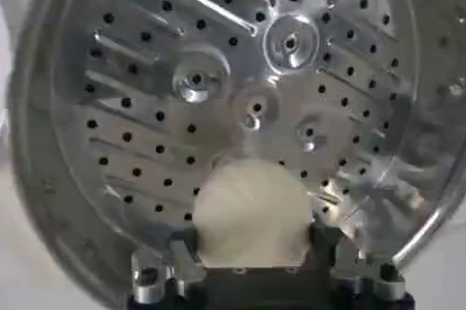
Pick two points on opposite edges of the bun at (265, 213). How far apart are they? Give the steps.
Actual size ≈ 7.2 cm
Endpoints: (193, 213), (312, 213)
Size in the image = 312 - 193 = 119 px
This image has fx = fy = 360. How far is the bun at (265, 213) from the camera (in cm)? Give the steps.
Distance = focal length · actual size / size in the image = 360 · 7.2 / 119 = 21.8 cm
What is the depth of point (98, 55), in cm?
22.5
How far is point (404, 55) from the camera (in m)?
0.281
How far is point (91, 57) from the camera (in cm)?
22.4
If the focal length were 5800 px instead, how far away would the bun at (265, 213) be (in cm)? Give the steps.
Distance = focal length · actual size / size in the image = 5800 · 7.2 / 119 = 350.9 cm
